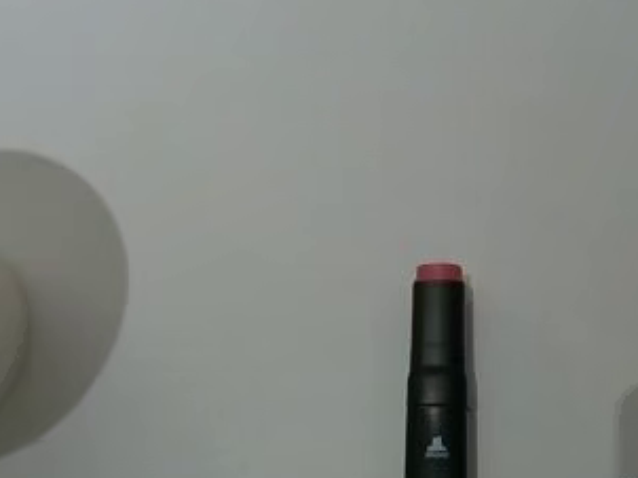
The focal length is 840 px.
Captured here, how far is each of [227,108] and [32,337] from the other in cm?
8.5

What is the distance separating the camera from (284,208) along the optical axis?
0.789 feet

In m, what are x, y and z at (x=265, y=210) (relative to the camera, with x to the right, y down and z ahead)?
(-0.014, -0.008, 0.241)

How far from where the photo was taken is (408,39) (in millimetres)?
252

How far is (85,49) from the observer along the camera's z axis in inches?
10.81

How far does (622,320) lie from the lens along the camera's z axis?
0.209 meters

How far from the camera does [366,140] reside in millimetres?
243

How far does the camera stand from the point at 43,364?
0.782ft

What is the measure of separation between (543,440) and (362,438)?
46 millimetres

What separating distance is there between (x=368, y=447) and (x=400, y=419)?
1.1cm

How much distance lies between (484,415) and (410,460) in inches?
1.07

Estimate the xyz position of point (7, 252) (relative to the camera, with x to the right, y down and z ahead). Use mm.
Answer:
(-89, 4, 254)

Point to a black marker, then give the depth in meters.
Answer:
(436, 462), 0.187 meters

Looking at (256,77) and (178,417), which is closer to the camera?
(178,417)

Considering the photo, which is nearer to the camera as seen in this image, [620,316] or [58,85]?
[620,316]

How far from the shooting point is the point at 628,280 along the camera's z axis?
213mm

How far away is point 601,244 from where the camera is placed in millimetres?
218
